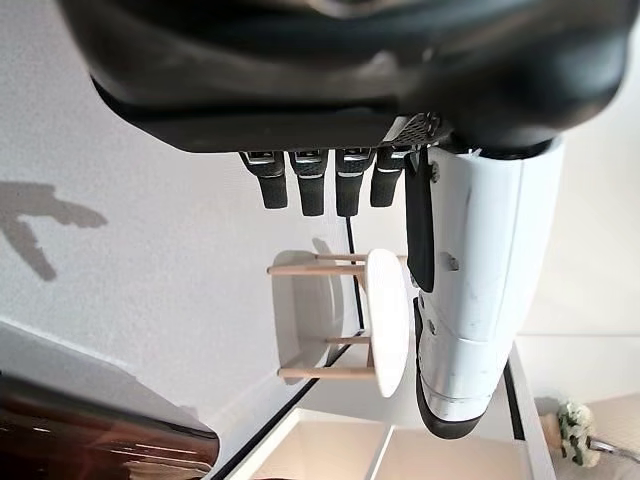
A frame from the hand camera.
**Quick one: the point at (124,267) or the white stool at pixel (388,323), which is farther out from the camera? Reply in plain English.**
The white stool at pixel (388,323) sits farther back.

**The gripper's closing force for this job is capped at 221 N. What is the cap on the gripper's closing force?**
221 N

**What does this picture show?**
It shows a sideways view of a room from a robot's wrist, with black gripper fingers and a white and black robot part in front of a white-topped stool with wooden legs.

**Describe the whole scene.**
The view is turned on its side, with a black robot hand and a white and black robot part filling the top and middle. Beyond them, a stool with a white top and light wooden legs stands on a pale floor near white shelving. A shiny dark reddish-brown object is at the lower left, a shadow falls on the floor at the left, and what look like white flowers are at the lower right.

